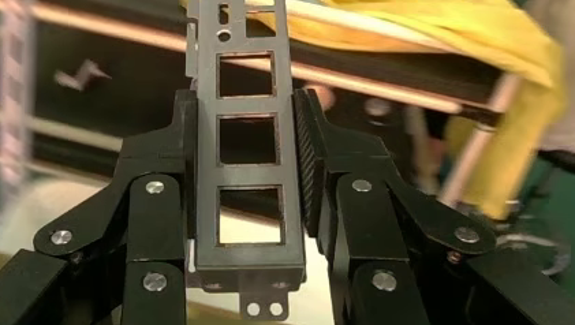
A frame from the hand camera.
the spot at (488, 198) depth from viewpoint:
1.200 m
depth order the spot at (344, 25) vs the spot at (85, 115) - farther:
the spot at (85, 115)
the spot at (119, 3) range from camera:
0.960 m
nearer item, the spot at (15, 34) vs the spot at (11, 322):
the spot at (11, 322)
